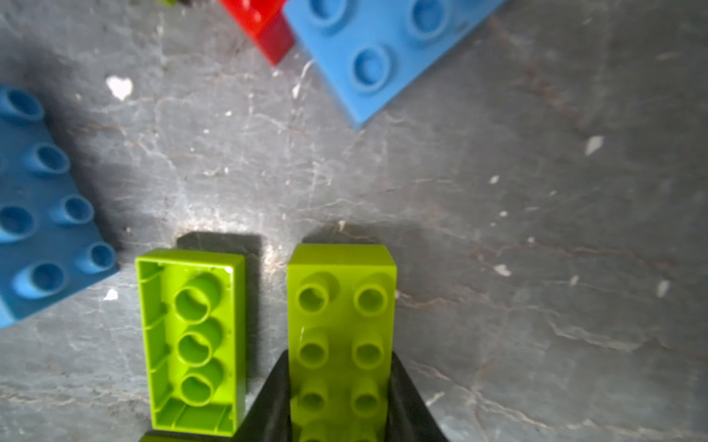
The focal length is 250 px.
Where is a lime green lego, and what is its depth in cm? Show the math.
Position in the image: (340, 278)
Endpoints: (288, 343), (391, 343)
Span in the image = 391 - 288 = 103 px
Real span: about 3.1 cm
Distance from the camera = focal length * real span / span in the image = 250 * 3.1 / 103 = 7.5 cm
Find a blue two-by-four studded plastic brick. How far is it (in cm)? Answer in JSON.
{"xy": [57, 256], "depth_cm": 7.6}
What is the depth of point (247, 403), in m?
0.11
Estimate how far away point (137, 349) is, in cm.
10.3
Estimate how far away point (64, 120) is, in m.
0.08
